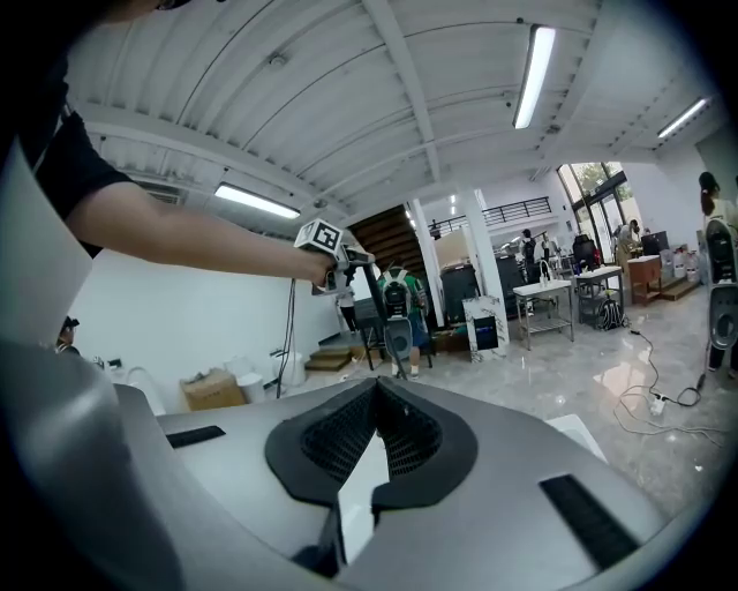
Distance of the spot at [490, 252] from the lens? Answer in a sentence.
Seen from the camera, the spot at [490, 252] lies at a depth of 2.24 meters.

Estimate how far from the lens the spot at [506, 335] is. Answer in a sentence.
The estimated depth of the spot at [506, 335] from the camera is 2.16 meters.

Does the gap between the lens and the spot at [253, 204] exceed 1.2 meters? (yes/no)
yes

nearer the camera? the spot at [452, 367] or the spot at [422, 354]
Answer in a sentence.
Of the two, the spot at [452, 367] and the spot at [422, 354], the one nearest the camera is the spot at [452, 367].

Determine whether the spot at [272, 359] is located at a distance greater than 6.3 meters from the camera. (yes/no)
no

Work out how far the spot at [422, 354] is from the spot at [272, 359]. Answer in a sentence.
The spot at [422, 354] and the spot at [272, 359] are 2.60 meters apart.

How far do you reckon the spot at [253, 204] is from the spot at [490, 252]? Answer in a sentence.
A straight line from the spot at [253, 204] to the spot at [490, 252] would be 3.21 meters long.

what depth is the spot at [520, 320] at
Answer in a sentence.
The spot at [520, 320] appears at a camera distance of 2.18 meters.

